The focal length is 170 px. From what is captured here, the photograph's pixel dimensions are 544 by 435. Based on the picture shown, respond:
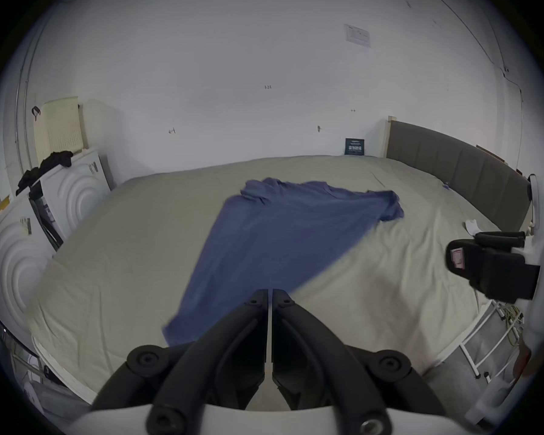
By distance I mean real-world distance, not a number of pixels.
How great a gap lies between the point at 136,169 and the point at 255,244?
1.21 meters

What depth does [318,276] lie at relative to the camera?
0.31 meters

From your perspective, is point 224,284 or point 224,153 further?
point 224,153

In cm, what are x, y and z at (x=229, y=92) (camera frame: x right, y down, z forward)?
(-25.4, -76.0, 84.5)

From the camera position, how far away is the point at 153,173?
3.393 ft

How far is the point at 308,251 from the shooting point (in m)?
0.36

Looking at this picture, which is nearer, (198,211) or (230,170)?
(198,211)

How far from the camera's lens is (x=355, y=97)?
933 mm

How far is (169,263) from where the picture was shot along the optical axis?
1.117ft

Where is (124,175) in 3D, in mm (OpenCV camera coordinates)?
(-1140, -332, 982)

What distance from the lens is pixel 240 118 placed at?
94.4cm

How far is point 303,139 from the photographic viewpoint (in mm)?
1075

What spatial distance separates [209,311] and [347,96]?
1.36m

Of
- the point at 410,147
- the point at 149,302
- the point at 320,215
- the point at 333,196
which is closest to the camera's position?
the point at 149,302

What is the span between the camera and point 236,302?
0.868ft

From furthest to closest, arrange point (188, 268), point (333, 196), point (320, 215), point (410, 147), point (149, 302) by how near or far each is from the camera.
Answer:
point (410, 147), point (333, 196), point (320, 215), point (188, 268), point (149, 302)

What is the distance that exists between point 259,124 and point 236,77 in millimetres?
344

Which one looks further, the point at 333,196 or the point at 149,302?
the point at 333,196

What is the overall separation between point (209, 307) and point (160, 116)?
1171mm

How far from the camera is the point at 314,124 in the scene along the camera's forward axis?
1.03 metres

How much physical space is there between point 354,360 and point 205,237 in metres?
0.42

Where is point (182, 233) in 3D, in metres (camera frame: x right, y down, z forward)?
(-0.246, 0.042, 0.431)

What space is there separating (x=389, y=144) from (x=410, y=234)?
40.16 inches
